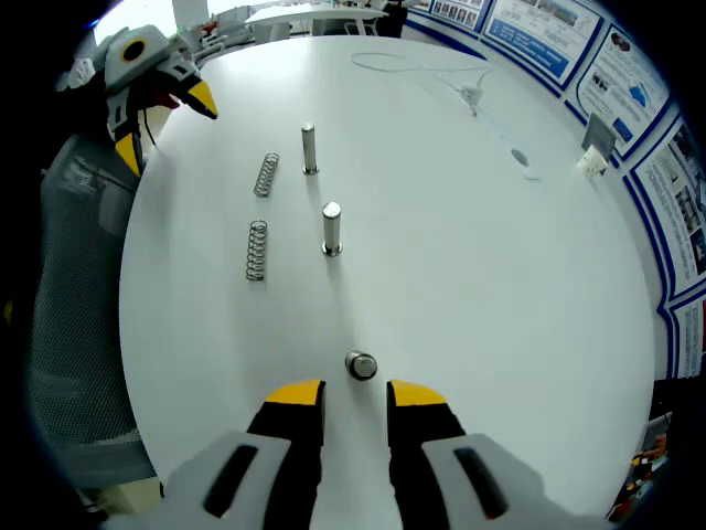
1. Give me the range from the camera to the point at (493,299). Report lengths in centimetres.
19.5 centimetres
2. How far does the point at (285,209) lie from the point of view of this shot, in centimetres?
20.5 centimetres
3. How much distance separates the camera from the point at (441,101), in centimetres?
31.3 centimetres
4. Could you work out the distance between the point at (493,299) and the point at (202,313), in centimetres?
26.5 centimetres
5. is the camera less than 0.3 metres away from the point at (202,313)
Yes
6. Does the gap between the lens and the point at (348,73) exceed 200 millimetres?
Yes
